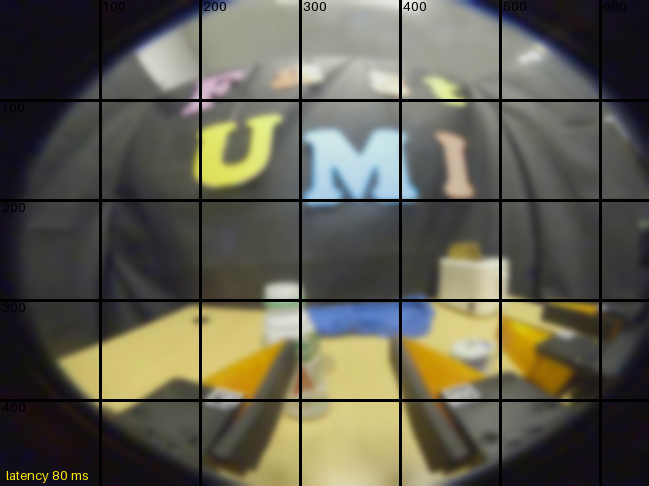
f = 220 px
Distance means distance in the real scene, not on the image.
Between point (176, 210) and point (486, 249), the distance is 118.4 cm.
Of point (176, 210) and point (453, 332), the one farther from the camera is point (176, 210).
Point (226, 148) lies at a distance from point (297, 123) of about 28.3 cm.
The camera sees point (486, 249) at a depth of 65.5 cm.
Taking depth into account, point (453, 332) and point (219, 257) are 73.2 cm apart.
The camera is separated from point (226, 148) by 68.0 cm.
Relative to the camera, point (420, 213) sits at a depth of 66.2 cm.
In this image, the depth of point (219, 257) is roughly 66.9 cm.
